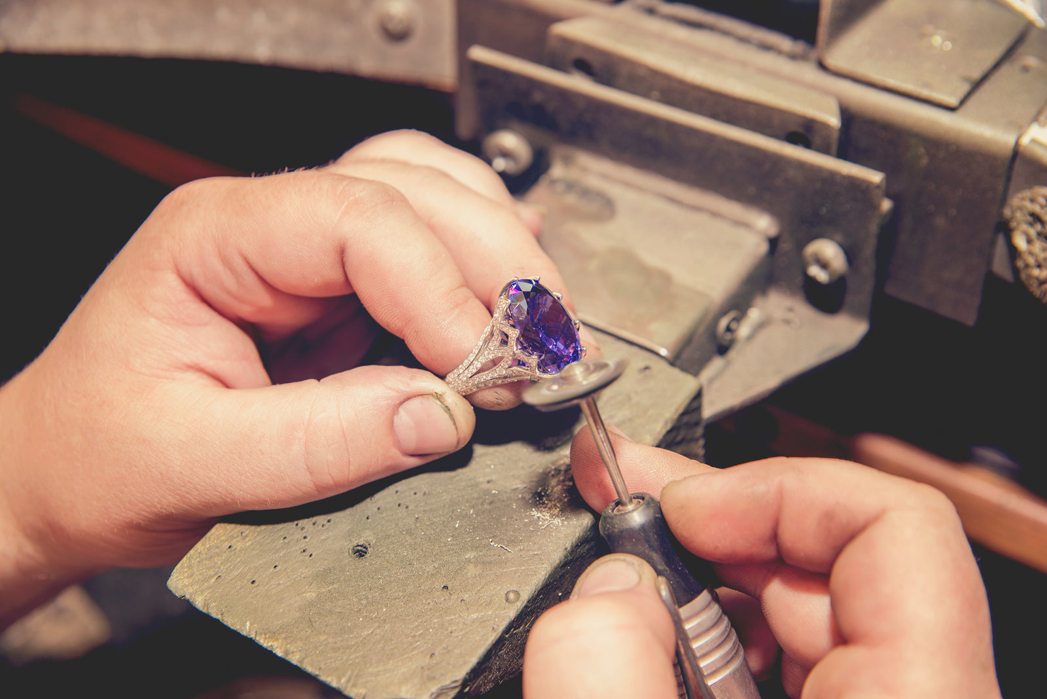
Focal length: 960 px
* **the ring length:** 3 cm
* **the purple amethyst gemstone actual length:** 2 cm
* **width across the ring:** 2 cm
